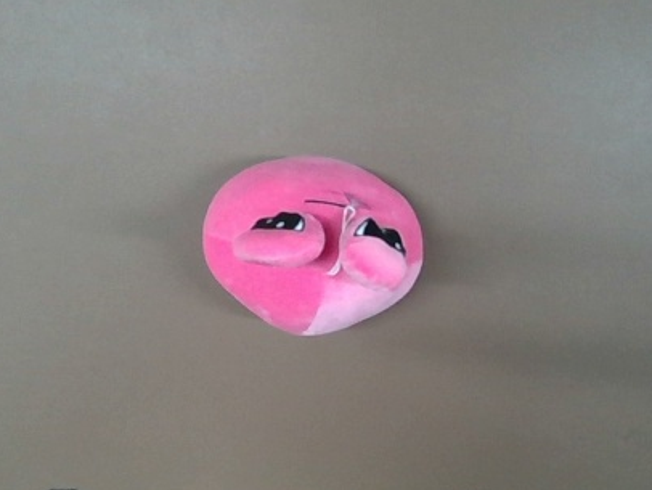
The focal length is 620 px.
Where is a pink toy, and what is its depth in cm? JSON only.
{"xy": [310, 240], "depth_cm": 41.8}
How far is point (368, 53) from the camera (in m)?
0.55
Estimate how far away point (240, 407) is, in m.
0.65
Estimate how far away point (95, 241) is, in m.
0.61
